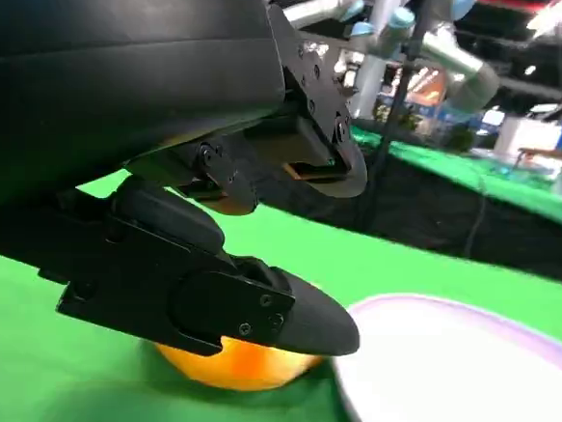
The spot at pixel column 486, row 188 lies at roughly 765 mm from the camera.
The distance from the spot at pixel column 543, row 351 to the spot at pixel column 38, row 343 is 310 mm.
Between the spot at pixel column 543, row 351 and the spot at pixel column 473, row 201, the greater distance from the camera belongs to the spot at pixel column 473, row 201.
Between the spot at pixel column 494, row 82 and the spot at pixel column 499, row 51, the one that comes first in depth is the spot at pixel column 494, row 82.
